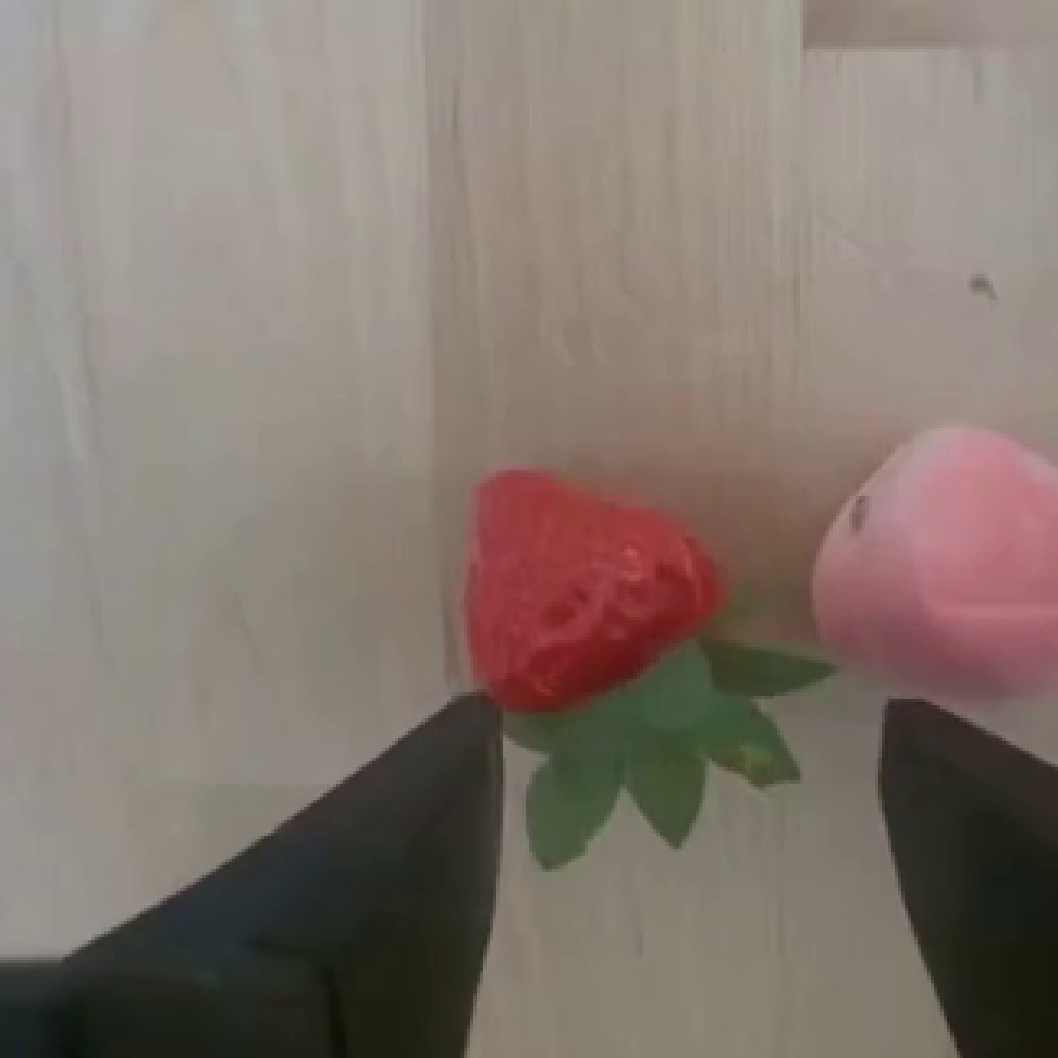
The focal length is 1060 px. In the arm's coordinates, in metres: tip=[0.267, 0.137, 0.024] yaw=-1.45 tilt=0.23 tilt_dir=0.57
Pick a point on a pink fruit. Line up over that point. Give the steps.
Pink fruit: at (961, 560)
Where the gripper would land: (707, 698)
Error right in the image: about 0.026 m
Error up in the image: about 0.021 m
Image right, in the arm's axes = (cos(yaw), sin(yaw)) = (cos(-1.45), sin(-1.45)) = (0.121, -0.993)
Image up, in the arm's axes = (-sin(yaw), cos(yaw)) = (0.993, 0.121)
Move = error right * image right + error up * image up = 0.026 * (0.121, -0.993) + 0.021 * (0.993, 0.121) = (0.024, -0.023) m
Target = tip + move = (0.267, 0.137) + (0.024, -0.023) = (0.291, 0.114) m
Length of the move = sqrt(0.024^2 + (-0.023)^2) = 0.033 m
Lined up before the move (within 0.02 m)? 0.033 >= 0.02, so no
